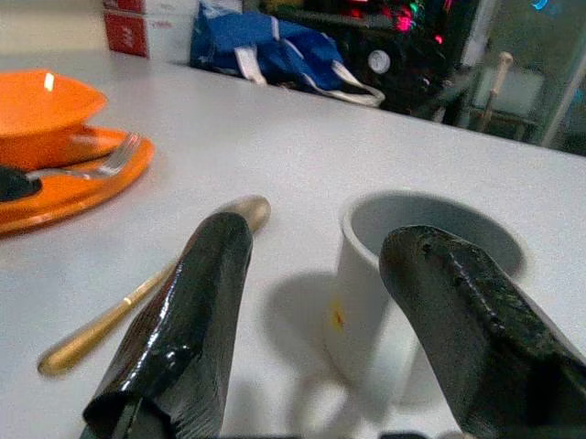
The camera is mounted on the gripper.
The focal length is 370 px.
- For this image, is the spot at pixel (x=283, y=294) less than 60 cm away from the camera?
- Yes.
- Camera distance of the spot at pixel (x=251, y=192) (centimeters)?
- 35 cm.
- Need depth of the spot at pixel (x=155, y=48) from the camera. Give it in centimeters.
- 92 cm.
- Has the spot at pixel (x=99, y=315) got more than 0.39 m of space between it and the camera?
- No.
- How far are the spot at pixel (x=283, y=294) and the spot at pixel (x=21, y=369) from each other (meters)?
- 0.14 m.
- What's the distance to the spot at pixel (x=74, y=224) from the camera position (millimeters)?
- 280 mm.
